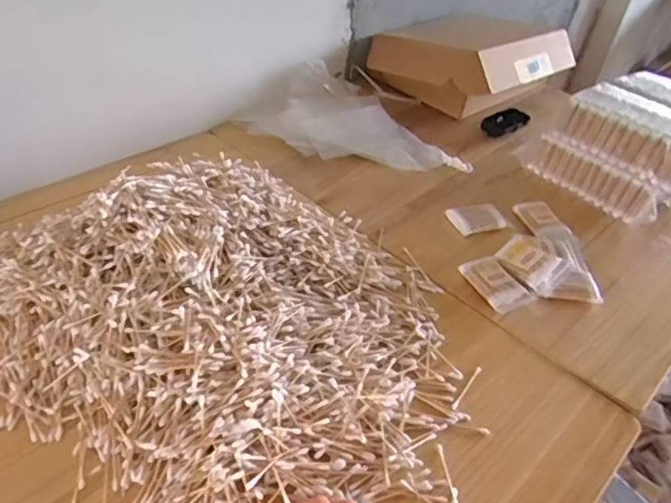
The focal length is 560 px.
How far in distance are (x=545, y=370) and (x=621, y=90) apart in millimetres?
577

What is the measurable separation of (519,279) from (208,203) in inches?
17.78

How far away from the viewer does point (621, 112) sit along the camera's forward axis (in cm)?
94.2

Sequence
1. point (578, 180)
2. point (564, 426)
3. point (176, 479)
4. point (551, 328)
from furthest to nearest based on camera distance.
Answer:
point (578, 180) → point (551, 328) → point (564, 426) → point (176, 479)

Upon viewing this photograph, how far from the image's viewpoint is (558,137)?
1.023 meters

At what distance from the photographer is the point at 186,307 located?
62.2cm

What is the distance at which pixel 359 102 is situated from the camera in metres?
1.169

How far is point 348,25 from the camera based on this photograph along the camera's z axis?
47.57 inches

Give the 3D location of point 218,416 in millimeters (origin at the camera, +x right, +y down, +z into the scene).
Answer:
(-116, 163, 545)

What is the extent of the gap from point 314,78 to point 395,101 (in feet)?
0.587

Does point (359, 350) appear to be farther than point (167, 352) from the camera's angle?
Yes

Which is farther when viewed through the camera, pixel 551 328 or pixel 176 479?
pixel 551 328

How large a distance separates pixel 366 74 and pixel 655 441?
3.161 feet

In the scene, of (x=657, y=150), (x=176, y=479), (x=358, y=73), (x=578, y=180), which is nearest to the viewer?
(x=176, y=479)

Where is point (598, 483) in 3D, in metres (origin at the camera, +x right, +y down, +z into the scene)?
(0.278, 0.247, 0.609)

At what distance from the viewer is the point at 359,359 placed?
0.650 metres

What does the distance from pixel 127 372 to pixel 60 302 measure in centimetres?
14.0

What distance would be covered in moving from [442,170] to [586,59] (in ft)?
6.469

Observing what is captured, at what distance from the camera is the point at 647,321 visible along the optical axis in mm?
832

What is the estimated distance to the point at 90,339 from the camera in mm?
602

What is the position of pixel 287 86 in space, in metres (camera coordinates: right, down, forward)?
(-0.101, -0.346, 1.168)

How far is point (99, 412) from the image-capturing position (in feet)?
1.854

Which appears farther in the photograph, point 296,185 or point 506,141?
point 506,141
